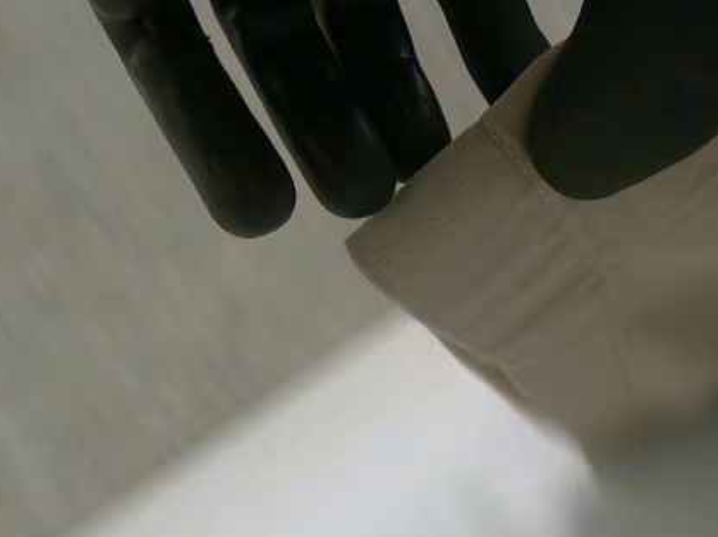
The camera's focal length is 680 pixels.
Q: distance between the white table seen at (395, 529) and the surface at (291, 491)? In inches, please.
4.7
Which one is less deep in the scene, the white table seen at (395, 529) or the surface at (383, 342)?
white table seen at (395, 529)
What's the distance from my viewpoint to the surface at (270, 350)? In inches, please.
26.5
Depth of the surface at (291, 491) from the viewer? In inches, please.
21.1
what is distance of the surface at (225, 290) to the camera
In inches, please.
25.8
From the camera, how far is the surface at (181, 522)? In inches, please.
22.7
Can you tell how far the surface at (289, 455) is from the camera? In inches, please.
22.9
